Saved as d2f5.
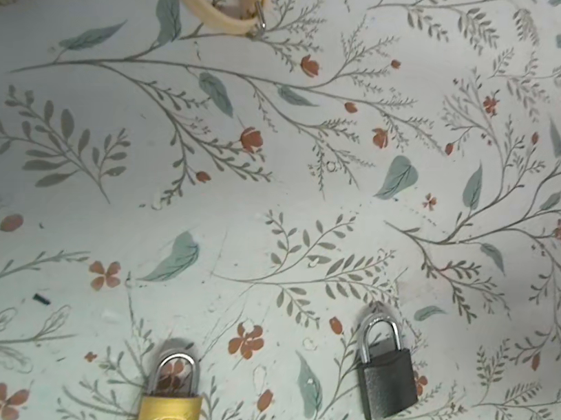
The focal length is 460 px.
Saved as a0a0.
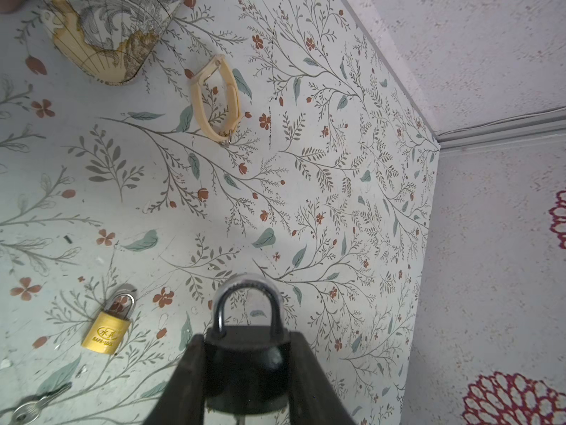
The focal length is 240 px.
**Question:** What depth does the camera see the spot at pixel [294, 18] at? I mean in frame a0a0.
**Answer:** I'd estimate 301 mm.

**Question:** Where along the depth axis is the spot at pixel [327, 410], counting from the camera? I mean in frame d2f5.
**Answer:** Its depth is about 245 mm.

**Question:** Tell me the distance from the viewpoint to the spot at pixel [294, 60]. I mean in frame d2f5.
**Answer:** Looks like 259 mm.

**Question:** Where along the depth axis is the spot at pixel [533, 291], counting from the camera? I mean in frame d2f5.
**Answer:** About 299 mm.

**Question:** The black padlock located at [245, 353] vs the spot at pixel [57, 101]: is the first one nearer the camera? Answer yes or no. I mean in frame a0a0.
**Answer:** yes

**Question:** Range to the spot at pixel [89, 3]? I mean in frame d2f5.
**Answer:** Roughly 231 mm.

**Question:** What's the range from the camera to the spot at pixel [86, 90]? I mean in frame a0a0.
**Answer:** The camera is 157 mm from the spot at pixel [86, 90].

